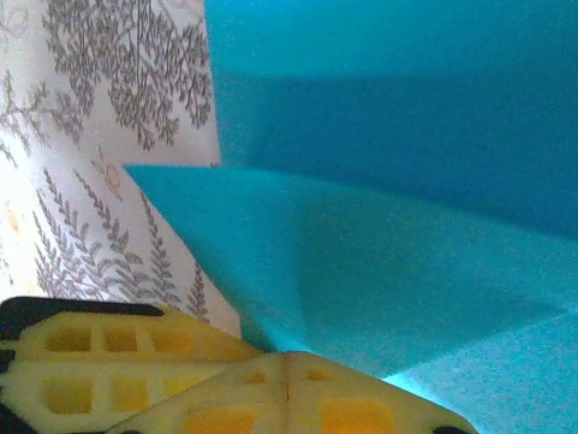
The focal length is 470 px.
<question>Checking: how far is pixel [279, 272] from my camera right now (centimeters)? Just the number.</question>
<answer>10.4</answer>
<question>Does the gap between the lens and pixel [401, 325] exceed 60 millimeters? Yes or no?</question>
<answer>yes</answer>
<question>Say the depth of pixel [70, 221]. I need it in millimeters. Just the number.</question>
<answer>189</answer>
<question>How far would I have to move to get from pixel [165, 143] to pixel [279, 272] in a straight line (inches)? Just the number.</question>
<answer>1.9</answer>
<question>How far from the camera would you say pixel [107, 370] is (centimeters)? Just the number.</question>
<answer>10.1</answer>
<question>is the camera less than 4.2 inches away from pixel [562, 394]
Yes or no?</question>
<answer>yes</answer>
